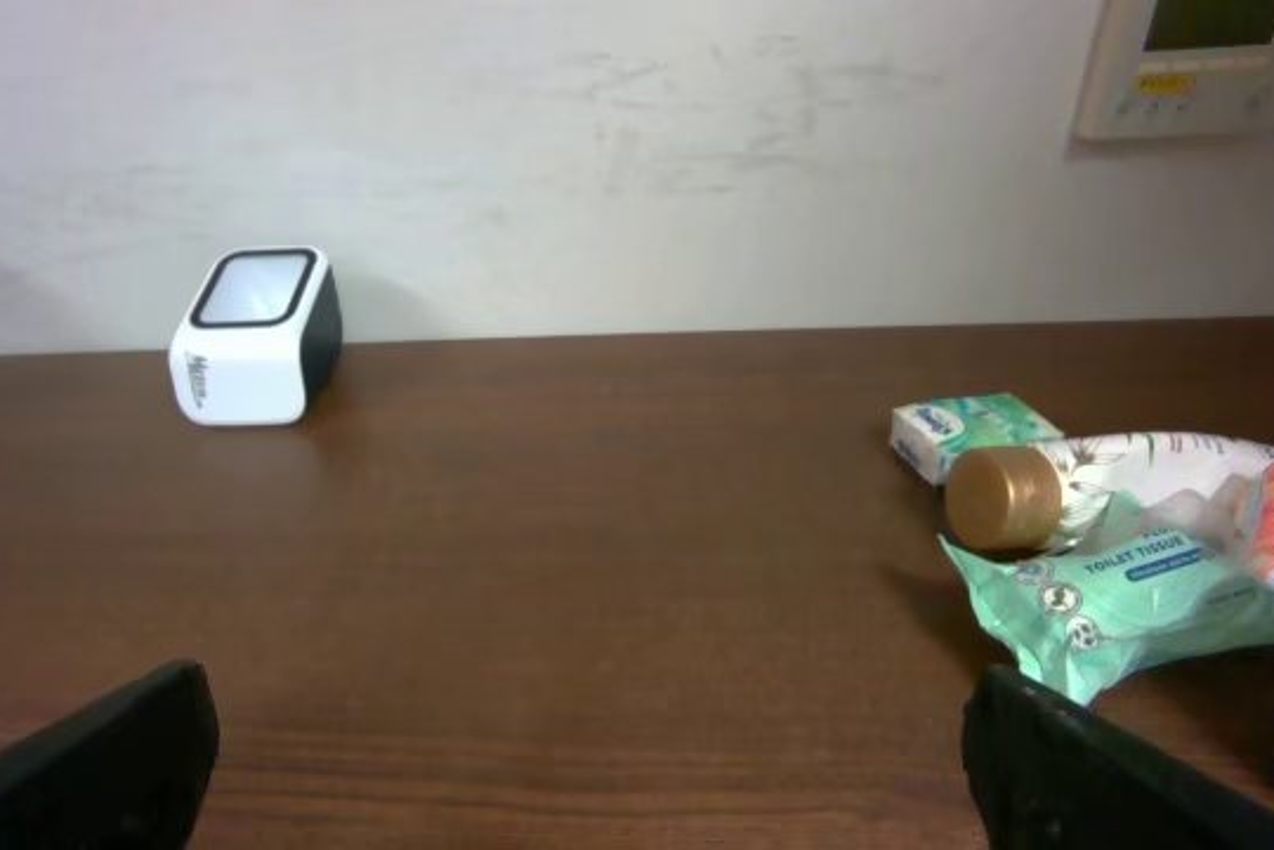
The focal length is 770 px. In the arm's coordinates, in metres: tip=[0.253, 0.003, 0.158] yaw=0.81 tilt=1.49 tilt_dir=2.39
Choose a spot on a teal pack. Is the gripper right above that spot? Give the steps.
Teal pack: pixel (1124, 610)
Going straight down, the gripper lands: below the picture
Gap right in the picture: about 0.189 m
Gap up in the picture: about 0.145 m
Picture right, in the arm's axes = (cos(yaw), sin(yaw)) = (cos(0.81), sin(0.81)) = (0.689, 0.724)
Picture up, in the arm's axes = (-sin(yaw), cos(yaw)) = (-0.724, 0.689)
Move = gap right * picture right + gap up * picture up = 0.189 * (0.689, 0.724) + 0.145 * (-0.724, 0.689) = (0.025, 0.237) m
Goal = tip + move = (0.253, 0.003) + (0.025, 0.237) = (0.278, 0.240) m
Distance to move = sqrt(0.025^2 + 0.237^2) = 0.238 m
Lined up (within 0.02 m)? 0.238 >= 0.02, so no
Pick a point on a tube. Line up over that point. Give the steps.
Tube: pixel (1029, 492)
Going straight down, the gripper lands: below the picture
Gap right in the picture: about 0.188 m
Gap up in the picture: about 0.215 m
Picture right, in the arm's axes = (cos(yaw), sin(yaw)) = (cos(0.81), sin(0.81)) = (0.689, 0.724)
Picture up, in the arm's axes = (-sin(yaw), cos(yaw)) = (-0.724, 0.689)
Move = gap right * picture right + gap up * picture up = 0.188 * (0.689, 0.724) + 0.215 * (-0.724, 0.689) = (-0.026, 0.284) m
Goal = tip + move = (0.253, 0.003) + (-0.026, 0.284) = (0.227, 0.287) m
Distance to move = sqrt((-0.026)^2 + 0.284^2) = 0.285 m
Lined up to begin with (within 0.02 m)? 0.285 >= 0.02, so no
